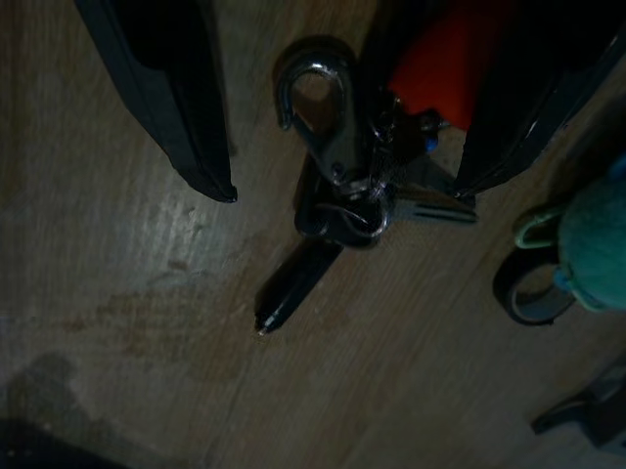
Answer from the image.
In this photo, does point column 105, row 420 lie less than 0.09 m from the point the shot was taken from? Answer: no
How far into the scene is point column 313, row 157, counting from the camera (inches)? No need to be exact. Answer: Close to 5 in.
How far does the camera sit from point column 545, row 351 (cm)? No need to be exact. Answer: About 27 cm.
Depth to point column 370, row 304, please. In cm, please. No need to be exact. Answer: It's roughly 19 cm from the lens.
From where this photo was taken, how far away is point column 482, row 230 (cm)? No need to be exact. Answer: Roughly 18 cm.
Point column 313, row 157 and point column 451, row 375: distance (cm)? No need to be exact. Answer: It's about 19 cm.
